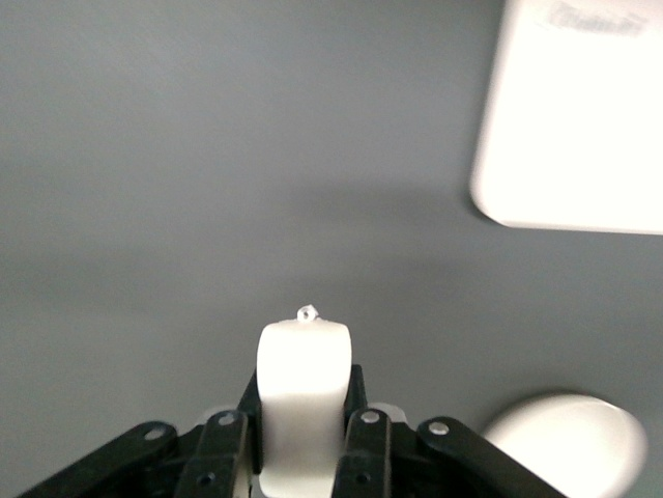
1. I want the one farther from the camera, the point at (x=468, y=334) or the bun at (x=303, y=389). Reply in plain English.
Checking the point at (x=468, y=334) against the bun at (x=303, y=389), the farther from the camera turns out to be the point at (x=468, y=334).
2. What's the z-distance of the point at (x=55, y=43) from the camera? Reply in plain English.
Measured from the camera, the point at (x=55, y=43) is 300 mm away.
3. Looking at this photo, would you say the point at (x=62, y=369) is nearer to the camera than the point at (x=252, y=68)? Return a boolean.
False
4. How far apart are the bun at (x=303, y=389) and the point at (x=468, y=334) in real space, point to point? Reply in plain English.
Taking depth into account, the bun at (x=303, y=389) and the point at (x=468, y=334) are 332 mm apart.
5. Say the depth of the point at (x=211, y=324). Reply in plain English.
The range from the camera to the point at (x=211, y=324) is 392 mm.
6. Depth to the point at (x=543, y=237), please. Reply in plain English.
Along the camera's viewing axis, the point at (x=543, y=237) is 392 mm out.
